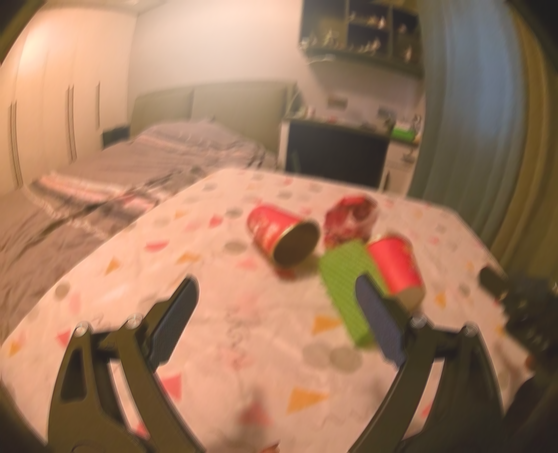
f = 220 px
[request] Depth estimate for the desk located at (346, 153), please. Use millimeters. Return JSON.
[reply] {"result_mm": 1426}
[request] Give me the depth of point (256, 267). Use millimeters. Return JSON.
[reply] {"result_mm": 266}
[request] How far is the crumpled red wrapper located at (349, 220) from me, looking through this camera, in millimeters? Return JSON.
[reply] {"result_mm": 276}
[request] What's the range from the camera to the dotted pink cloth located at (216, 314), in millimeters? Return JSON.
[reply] {"result_mm": 198}
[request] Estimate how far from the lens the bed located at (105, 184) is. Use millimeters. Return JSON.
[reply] {"result_mm": 757}
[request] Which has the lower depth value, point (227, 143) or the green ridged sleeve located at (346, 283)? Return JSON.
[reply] {"result": "green ridged sleeve located at (346, 283)"}
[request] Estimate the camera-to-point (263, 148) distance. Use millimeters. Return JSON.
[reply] {"result_mm": 1547}
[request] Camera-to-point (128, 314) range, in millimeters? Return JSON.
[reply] {"result_mm": 172}
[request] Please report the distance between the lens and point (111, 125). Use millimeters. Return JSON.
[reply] {"result_mm": 1811}
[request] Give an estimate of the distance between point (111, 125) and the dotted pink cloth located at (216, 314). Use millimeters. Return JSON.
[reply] {"result_mm": 2837}
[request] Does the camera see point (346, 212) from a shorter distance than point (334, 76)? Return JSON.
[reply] {"result": true}
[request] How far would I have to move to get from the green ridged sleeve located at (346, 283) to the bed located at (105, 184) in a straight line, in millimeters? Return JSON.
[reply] {"result_mm": 1068}
